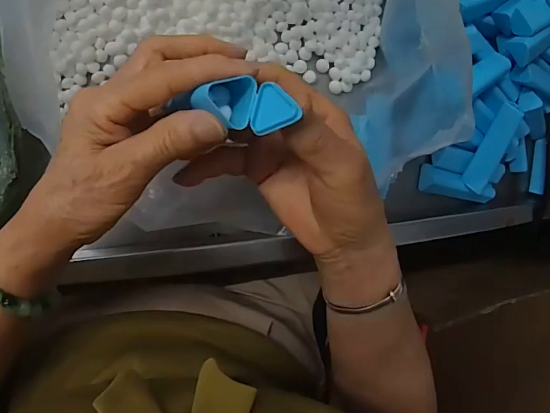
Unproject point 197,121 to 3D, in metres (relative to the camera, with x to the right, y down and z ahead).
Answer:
(-0.036, -0.041, 0.207)

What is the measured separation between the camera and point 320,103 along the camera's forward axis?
23.7 centimetres

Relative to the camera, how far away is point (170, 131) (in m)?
0.207

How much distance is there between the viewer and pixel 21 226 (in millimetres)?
204

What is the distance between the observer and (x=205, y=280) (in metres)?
0.407

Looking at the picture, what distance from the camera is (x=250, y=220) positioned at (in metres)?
0.367

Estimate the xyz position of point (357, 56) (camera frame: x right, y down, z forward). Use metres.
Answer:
(0.076, -0.125, 0.363)

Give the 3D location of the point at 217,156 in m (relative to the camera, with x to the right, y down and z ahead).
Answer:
(-0.034, -0.029, 0.262)

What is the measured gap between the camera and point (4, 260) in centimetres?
20.5

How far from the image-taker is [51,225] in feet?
0.667

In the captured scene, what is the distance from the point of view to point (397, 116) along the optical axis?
1.091ft

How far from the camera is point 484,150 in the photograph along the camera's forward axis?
38.2 cm

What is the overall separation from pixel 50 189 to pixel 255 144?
0.127 meters
